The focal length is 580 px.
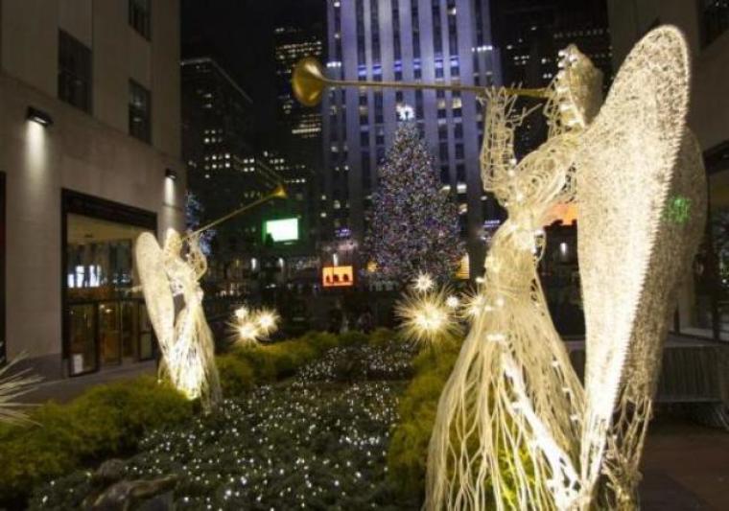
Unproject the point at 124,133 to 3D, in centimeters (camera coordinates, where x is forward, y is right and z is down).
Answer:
(1772, -728, -369)

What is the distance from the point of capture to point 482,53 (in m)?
73.2

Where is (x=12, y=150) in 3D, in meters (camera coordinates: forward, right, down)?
(12.98, -7.80, -2.34)

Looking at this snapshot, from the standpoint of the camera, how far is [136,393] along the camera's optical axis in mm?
7906

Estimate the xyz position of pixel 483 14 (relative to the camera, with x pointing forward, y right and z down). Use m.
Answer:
(75.44, 15.40, -31.05)

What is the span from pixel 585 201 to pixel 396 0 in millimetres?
78256

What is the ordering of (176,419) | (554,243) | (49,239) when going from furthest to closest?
1. (554,243)
2. (49,239)
3. (176,419)

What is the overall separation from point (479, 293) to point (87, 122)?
14.9 meters

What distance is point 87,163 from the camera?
15859 mm

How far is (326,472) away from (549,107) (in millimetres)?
3630

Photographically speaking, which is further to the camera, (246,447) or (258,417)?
(258,417)

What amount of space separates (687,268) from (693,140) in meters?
0.54

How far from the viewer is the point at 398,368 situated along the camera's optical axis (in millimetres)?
12555

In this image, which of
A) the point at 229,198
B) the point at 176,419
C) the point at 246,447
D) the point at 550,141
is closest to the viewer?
the point at 550,141

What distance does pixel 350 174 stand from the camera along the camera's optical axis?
74.4m

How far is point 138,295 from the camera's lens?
1834cm

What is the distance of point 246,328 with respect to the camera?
46.6 ft

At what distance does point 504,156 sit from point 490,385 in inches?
62.7

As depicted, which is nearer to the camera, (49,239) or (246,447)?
(246,447)

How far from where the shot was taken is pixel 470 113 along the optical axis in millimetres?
71312

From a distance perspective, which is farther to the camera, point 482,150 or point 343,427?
point 343,427

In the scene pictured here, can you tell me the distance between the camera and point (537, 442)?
3273 millimetres

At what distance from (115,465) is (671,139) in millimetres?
4084
